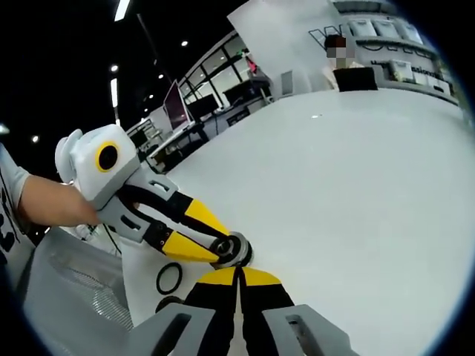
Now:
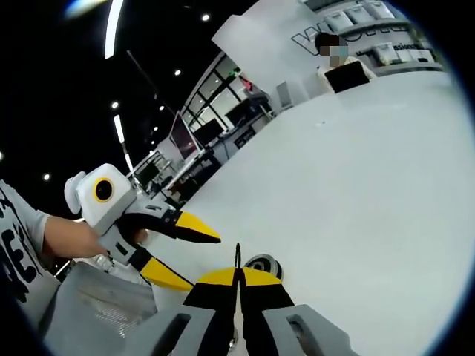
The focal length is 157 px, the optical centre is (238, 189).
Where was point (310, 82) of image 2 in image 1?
[317, 76]
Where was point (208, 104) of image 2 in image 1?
[209, 80]
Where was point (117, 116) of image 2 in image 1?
[114, 80]
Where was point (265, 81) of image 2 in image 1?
[271, 66]
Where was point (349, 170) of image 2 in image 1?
[341, 165]
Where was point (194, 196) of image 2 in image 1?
[177, 167]
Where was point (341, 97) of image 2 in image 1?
[344, 96]
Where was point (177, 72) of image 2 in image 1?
[184, 43]
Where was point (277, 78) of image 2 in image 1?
[285, 66]
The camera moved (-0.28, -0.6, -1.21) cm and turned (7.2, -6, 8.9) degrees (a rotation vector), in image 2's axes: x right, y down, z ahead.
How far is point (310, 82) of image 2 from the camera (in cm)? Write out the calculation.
Match in image 1: (317, 76)
Lens distortion: too large to triangulate
Depth ≈ 166.8 cm
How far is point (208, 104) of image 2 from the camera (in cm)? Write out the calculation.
Match in image 1: (209, 80)
Lens distortion: too large to triangulate
Depth ≈ 370.4 cm
